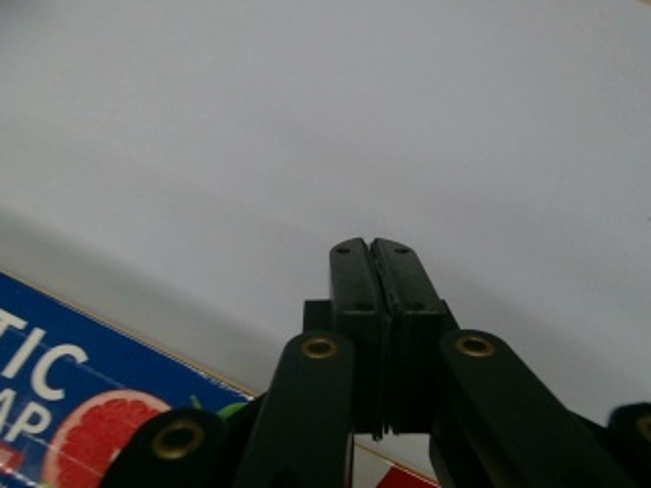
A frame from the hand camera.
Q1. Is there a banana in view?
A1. No, there is no banana in view.

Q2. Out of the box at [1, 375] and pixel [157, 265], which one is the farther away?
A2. Pixel [157, 265]

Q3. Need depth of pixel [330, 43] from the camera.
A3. About 0.23 m

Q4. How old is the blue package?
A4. Can't tell from the photo.

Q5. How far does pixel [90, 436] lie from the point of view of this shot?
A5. About 0.11 m

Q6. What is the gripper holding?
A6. Nothing, it's empty.

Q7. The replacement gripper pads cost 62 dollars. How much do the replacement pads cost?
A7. The replacement pads cost 62 dollars.

